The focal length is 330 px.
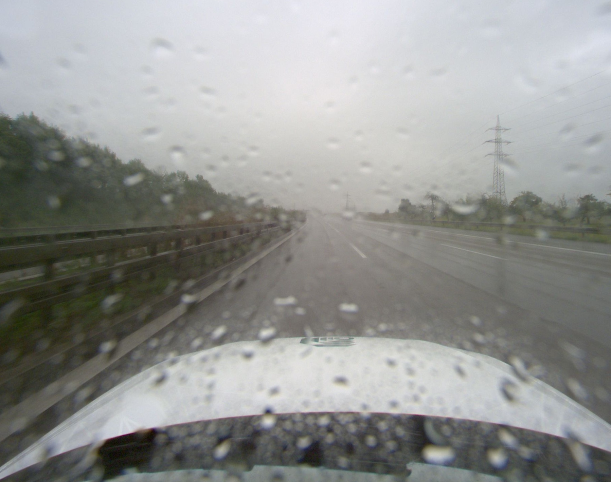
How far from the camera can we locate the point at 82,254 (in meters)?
4.96

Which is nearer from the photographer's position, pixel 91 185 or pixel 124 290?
pixel 124 290

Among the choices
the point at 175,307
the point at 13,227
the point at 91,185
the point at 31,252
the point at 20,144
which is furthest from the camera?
the point at 91,185

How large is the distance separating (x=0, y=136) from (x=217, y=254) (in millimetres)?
34336

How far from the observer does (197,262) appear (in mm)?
9591

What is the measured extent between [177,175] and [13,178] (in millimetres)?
42373

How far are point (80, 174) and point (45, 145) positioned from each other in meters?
4.47

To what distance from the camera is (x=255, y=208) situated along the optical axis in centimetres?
2902

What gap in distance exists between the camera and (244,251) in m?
12.2

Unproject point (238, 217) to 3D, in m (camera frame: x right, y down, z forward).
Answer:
(-2.97, -1.10, 15.05)

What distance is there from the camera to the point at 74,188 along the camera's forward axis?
1636 inches

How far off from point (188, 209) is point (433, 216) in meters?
34.6

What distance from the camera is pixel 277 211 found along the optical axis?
26299mm

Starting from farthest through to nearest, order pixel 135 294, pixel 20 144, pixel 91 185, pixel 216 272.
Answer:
1. pixel 91 185
2. pixel 20 144
3. pixel 216 272
4. pixel 135 294

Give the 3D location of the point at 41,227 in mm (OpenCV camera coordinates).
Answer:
(-24270, -1411, 31807)

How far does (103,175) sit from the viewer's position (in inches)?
1686

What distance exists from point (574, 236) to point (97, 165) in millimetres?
49688

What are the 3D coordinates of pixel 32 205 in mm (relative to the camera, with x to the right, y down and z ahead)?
(-26337, -3607, 33176)

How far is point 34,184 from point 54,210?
484 cm

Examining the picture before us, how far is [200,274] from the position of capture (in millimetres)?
8130

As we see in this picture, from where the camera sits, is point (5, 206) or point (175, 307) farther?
point (5, 206)

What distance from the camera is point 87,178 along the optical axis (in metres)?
40.5

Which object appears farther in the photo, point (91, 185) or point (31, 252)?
point (91, 185)
